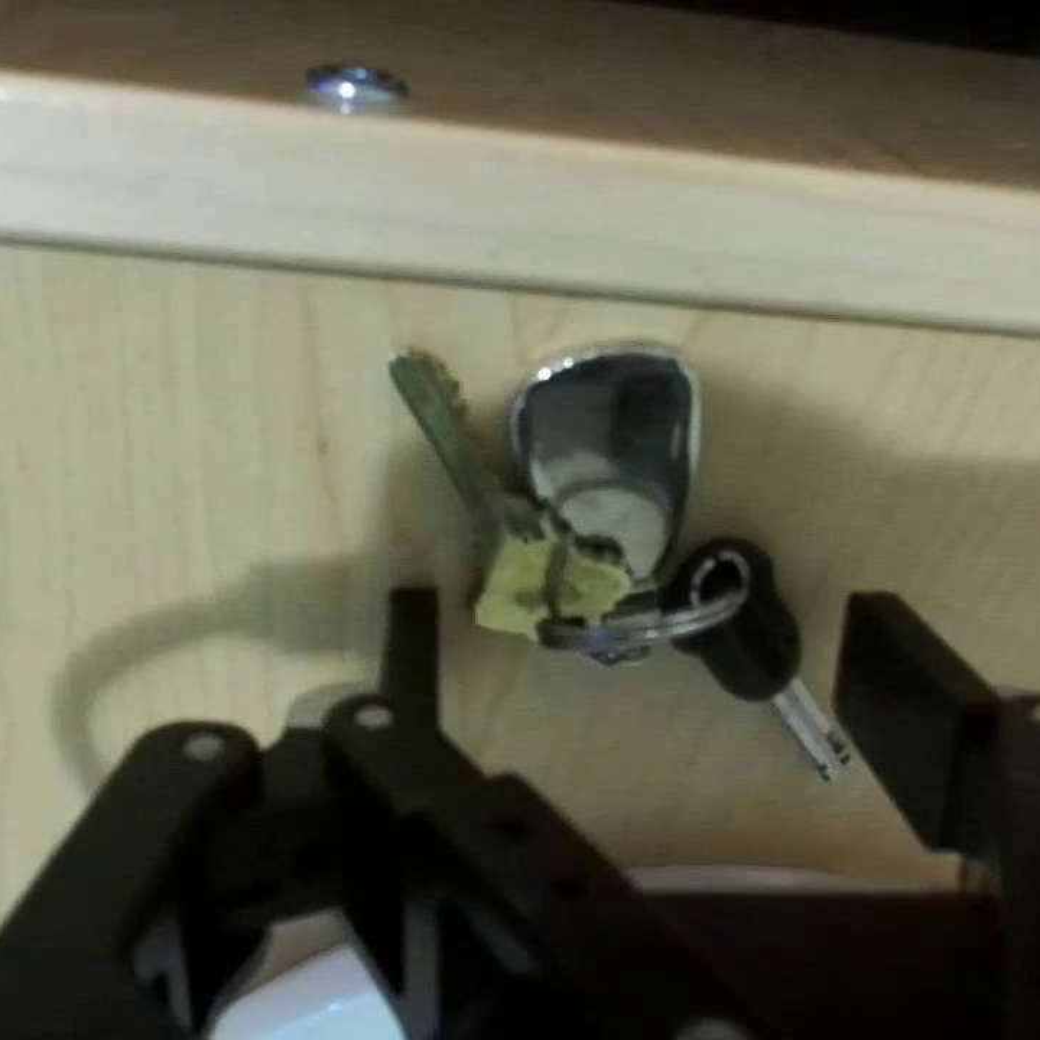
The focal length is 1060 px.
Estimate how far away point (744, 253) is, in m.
0.135
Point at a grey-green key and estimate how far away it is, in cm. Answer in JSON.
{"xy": [447, 421], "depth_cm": 14.2}
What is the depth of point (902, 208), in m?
0.135
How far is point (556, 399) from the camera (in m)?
0.143
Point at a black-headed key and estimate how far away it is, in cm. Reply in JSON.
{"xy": [754, 637], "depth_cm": 16.5}
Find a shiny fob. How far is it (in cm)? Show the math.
Pixel: (610, 435)
Endpoints: (560, 517), (678, 359)
Size in pixels = √((678 - 560)² + (517 - 359)²) = 197 px
Actual size ≈ 2.8 cm
Depth = focal length × actual size / size in pixels = 1060 × 2.8 / 197 = 15.1 cm
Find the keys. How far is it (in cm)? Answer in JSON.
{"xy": [603, 569], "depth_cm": 15.5}
